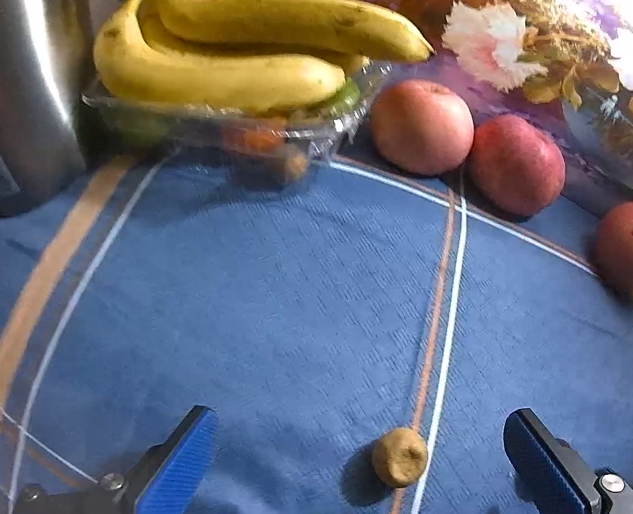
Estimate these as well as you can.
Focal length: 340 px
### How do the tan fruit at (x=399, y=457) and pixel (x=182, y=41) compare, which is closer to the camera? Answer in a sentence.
The tan fruit at (x=399, y=457) is in front.

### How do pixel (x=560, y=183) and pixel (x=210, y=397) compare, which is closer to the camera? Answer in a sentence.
Pixel (x=210, y=397) is in front.

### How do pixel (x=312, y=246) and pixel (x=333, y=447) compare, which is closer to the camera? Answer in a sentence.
Pixel (x=333, y=447) is in front.

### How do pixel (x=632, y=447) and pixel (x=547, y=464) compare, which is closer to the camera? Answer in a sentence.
Pixel (x=547, y=464) is in front.

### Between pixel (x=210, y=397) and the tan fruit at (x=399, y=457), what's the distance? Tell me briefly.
Close to 8.7cm.

